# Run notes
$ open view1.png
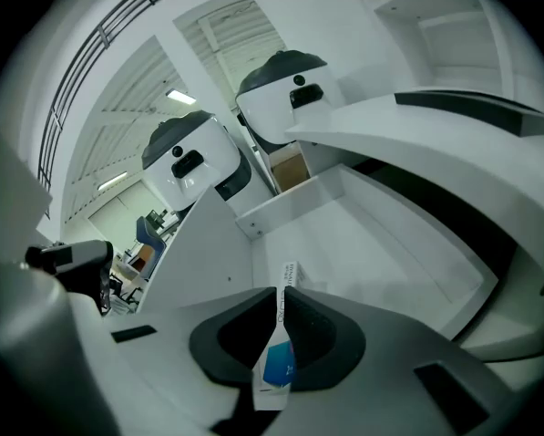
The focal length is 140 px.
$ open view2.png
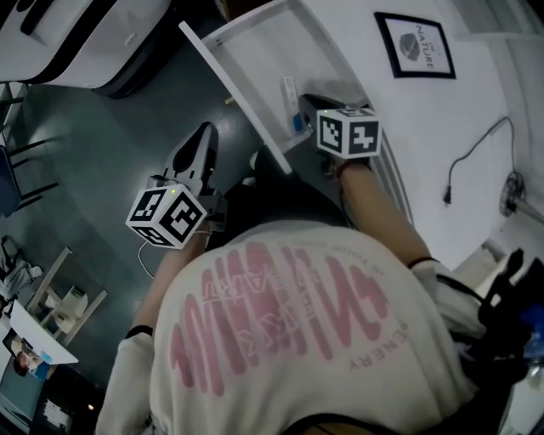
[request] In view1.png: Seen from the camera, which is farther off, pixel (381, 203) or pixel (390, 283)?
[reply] pixel (381, 203)
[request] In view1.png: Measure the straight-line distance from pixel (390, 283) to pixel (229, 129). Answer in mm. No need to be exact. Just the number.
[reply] 1440
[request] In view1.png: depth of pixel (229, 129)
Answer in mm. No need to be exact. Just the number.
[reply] 1121
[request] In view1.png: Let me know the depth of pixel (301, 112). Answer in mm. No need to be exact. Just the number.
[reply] 518
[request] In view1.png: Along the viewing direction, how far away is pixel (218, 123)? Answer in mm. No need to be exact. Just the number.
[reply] 618
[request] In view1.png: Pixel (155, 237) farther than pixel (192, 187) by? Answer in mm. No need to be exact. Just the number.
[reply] 497
